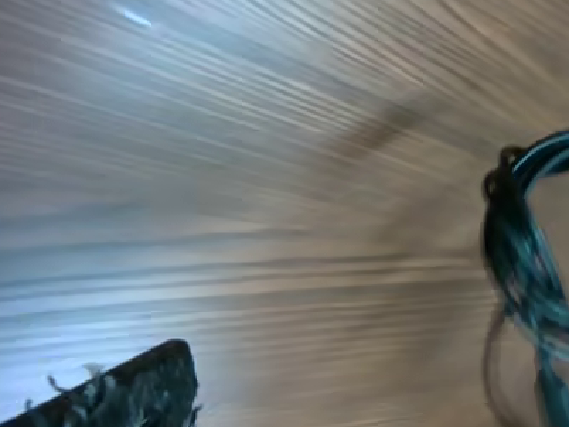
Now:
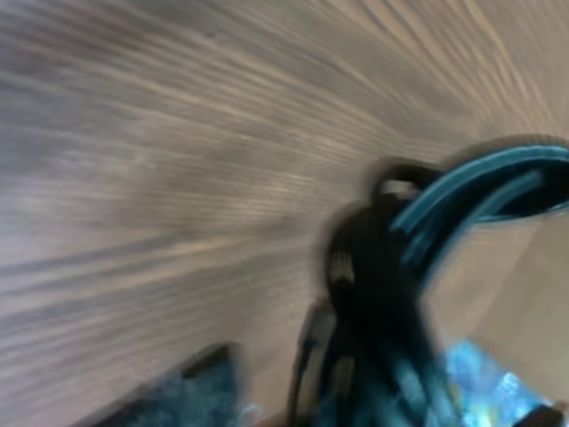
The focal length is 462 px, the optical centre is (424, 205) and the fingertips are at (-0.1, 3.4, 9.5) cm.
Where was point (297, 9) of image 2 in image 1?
[467, 114]
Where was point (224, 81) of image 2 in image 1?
[432, 157]
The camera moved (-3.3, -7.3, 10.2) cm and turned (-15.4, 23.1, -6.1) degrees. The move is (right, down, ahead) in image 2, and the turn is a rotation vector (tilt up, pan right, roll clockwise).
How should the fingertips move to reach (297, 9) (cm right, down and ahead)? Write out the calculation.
Same point in image 1: (467, 114)
Lens distortion: small
Without the rotation = (467, 114) rotated by (15.4, -23.1, 6.1) degrees = (288, -39)
Disparity in y = -39 - 9 = -48 px
Pixels from centre = -39 - 205 = -244 px
Depth = (focal length * move down - pixels from centre * move ahead) / disparity = (462 * (-7.3) - (-244) * 10.2) / (-48) = (-3372.6 - (-2488.8)) / (-48) = -883.8 / (-48) = 18.4 cm
Right of the camera ~ -5.1 cm
Down from the camera ~ -7.9 cm
From the fingertips = (right, down, depth) - fingertips = (-5.1, -7.9, 18.4) - (-0.1, 3.4, 9.5) = (-5.0, -11.3, 8.9) cm
If I closed now, would that point be between the fingertips? no
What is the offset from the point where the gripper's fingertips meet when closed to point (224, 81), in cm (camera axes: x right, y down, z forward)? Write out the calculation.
Same point in image 1: (432, 157)
Lens distortion: small
Without the rotation = (432, 157) rotated by (15.4, -23.1, 6.1) degrees = (242, 4)
Disparity in y = 4 - 81 = -77 px
Pixels from centre = 4 - 205 = -201 px
Depth = (focal length * move down - pixels from centre * move ahead) / disparity = (462 * (-7.3) - (-201) * 10.2) / (-77) = (-3372.6 - (-2050.2)) / (-77) = -1322.4 / (-77) = 17.2 cm
Right of the camera = (x - centre x) * depth / focal length = (224 - 424) * 17.2 / 462 = -7.4 cm
Down from the camera = (y - centre y) * depth / focal length = (81 - 205) * 17.2 / 462 = -4.6 cm
From the fingertips = (right, down, depth) - fingertips = (-7.4, -4.6, 17.2) - (-0.1, 3.4, 9.5) = (-7.3, -8.0, 7.7) cm
If I closed now, would that point be between the fingertips? no
